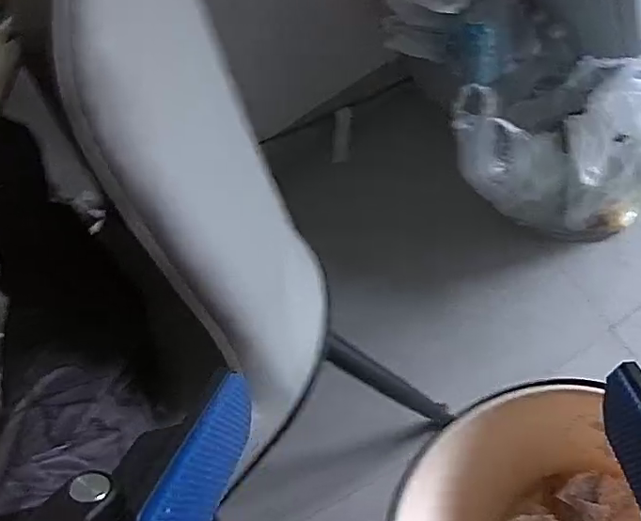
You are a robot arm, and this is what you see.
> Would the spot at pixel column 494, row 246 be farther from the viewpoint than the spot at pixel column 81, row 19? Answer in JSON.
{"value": true}
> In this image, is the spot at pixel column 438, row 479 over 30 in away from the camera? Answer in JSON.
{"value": false}
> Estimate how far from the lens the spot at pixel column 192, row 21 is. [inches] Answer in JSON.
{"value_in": 15.2}
